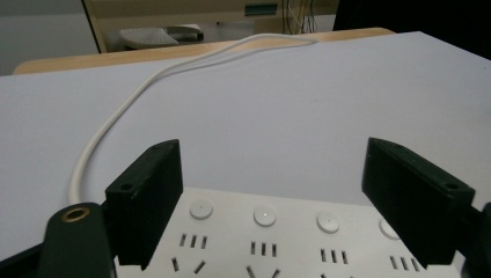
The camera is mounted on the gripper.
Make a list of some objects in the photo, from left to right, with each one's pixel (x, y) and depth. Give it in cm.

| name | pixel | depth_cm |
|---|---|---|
| white power cable | [77, 174] | 20.0 |
| white power strip | [210, 234] | 15.3 |

